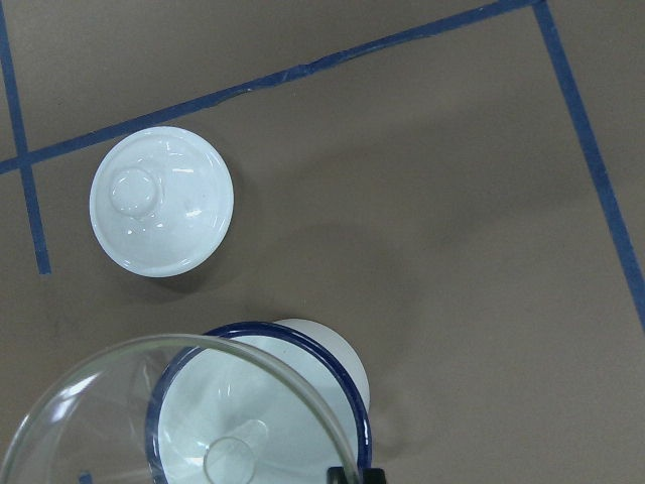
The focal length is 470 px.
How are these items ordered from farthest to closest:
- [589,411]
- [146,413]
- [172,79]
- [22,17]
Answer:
[22,17]
[172,79]
[589,411]
[146,413]

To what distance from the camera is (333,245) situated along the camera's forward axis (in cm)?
32.2

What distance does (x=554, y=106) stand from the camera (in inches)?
12.05

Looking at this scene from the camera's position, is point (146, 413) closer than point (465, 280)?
Yes

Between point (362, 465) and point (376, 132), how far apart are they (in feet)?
0.69

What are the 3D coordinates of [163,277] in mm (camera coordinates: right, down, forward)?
(-116, 25, 341)

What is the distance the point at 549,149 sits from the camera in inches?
11.98

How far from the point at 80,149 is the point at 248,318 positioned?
0.612ft

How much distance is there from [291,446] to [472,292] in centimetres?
16.7

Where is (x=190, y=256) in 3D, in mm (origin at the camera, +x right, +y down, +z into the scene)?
(-91, 9, 324)

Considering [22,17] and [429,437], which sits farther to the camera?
[22,17]

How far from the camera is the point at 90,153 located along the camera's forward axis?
1.176ft

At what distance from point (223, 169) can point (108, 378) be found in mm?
170

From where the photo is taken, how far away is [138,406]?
0.20 m

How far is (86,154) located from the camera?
359 mm

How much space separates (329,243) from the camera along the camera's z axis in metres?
0.32

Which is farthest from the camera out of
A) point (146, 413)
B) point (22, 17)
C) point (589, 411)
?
point (22, 17)

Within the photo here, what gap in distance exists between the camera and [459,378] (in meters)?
0.30

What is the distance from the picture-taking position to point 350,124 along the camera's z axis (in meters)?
0.33

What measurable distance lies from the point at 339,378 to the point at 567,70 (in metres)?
0.25

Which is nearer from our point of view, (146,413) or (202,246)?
(146,413)

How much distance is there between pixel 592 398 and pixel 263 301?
0.22 metres

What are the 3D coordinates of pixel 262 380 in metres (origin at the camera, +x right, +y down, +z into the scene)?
(-0.025, 0.057, 0.195)
